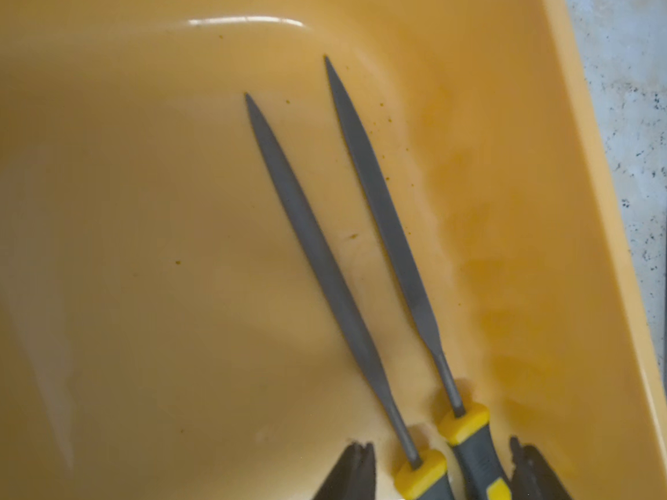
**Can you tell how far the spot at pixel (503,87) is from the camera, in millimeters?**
81 millimeters

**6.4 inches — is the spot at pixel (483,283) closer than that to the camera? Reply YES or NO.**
YES

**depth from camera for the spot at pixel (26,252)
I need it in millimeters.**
108 millimeters

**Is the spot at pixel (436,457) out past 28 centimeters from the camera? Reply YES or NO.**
NO

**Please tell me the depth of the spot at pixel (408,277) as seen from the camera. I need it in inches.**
4.8 inches

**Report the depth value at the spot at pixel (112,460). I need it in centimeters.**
11.2 centimeters

